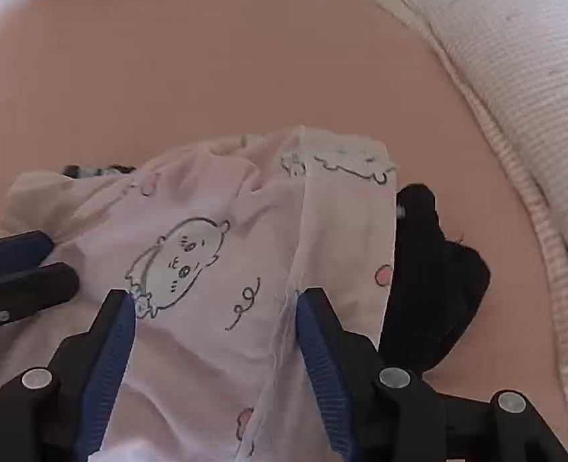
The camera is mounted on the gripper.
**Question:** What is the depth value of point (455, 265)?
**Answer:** Point (455, 265) sits about 14.9cm away.

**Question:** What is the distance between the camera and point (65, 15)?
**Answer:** 28.6cm.

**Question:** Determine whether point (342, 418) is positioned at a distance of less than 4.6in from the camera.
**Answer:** yep

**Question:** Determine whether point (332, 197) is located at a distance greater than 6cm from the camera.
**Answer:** yep

